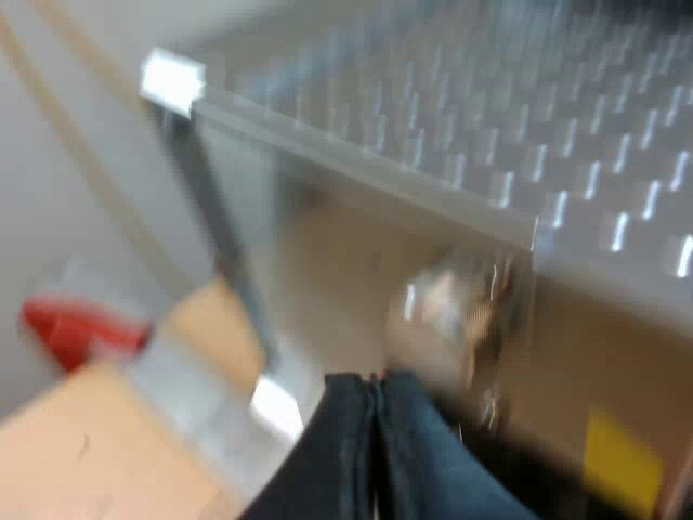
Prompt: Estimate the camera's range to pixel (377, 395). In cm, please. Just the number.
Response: 10.4

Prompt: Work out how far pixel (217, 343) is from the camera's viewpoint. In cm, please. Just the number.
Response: 59.0

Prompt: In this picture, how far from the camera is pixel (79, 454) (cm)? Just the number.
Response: 53.6

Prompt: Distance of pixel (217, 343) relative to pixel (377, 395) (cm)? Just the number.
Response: 50.4

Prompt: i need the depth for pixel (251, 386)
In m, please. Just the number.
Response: 0.508

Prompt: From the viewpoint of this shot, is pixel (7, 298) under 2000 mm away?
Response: yes

